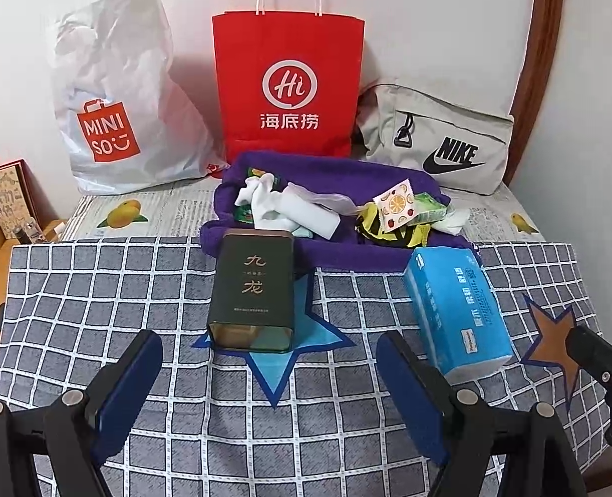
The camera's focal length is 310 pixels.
camera depth of the purple towel at pixel (340, 176) (mm): 518
viewer distance to pixel (208, 235) (mm): 340
farther from viewpoint the grey Nike pouch at pixel (440, 139) vs the Miniso plastic bag at pixel (114, 104): grey Nike pouch
distance from camera to the dark green tin at pixel (255, 294) (mm): 281
sensor-to-red paper bag at pixel (290, 84) distance (mm): 432
depth diff the yellow cloth at pixel (397, 235) - the blue tissue pack at pixel (455, 309) (mm): 122
farther object (pixel (419, 272) | pixel (226, 11)): pixel (226, 11)
3D distance between the yellow cloth at pixel (397, 235) and the Miniso plastic bag at pixel (114, 104) (mm): 429
